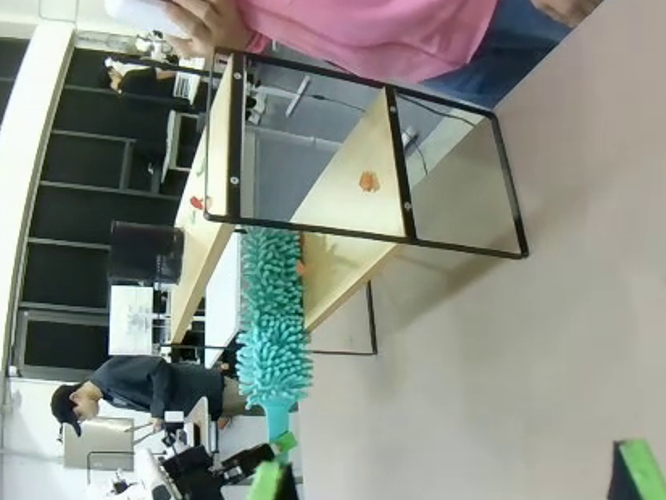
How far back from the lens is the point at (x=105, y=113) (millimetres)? 4677
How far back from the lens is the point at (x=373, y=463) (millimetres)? 940
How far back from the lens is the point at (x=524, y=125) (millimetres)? 667
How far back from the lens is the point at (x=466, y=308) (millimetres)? 745
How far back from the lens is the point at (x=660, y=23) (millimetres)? 476
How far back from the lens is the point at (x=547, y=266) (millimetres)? 603
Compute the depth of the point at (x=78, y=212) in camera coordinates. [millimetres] 4390
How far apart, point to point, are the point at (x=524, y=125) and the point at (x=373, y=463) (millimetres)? 600
